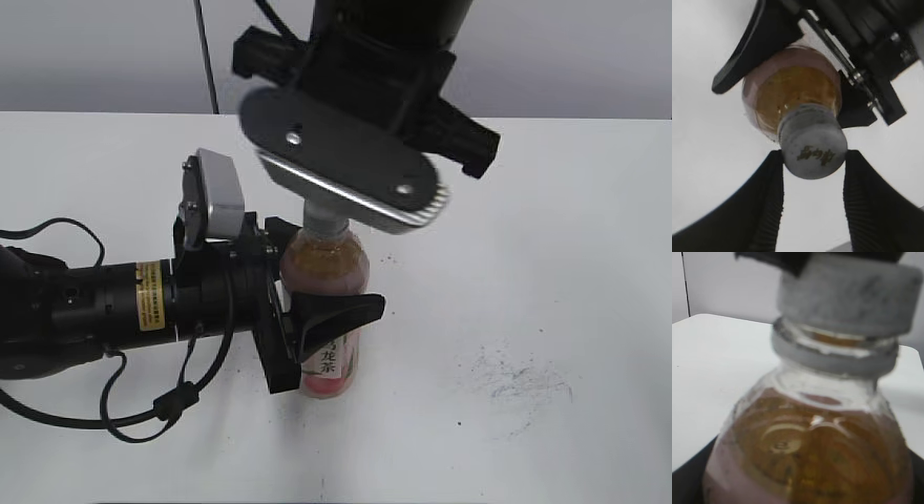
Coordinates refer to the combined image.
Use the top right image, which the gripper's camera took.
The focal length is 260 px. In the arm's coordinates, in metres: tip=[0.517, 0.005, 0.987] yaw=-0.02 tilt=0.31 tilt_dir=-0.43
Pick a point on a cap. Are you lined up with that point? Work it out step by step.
Cap: pixel (813, 148)
Spot straight below the gripper: (815, 170)
Offset right in the image ≈ -0.002 m
Offset up in the image ≈ 0.017 m
Image right, in the arm's axes = (cos(yaw), sin(yaw)) = (cos(-0.02), sin(-0.02)) = (1.000, -0.020)
Image up, in the arm's axes = (-sin(yaw), cos(yaw)) = (0.020, 1.000)
Move = offset right × image right + offset up × image up = -0.002 × (1.000, -0.020) + 0.017 × (0.020, 1.000) = (-0.002, 0.017) m
Target = tip + move = (0.517, 0.005) + (-0.002, 0.017) = (0.515, 0.022) m
Distance to move = √((-0.002)² + 0.017²) = 0.017 m
Lined up (within 0.02 m)? 0.017 < 0.02, so yes
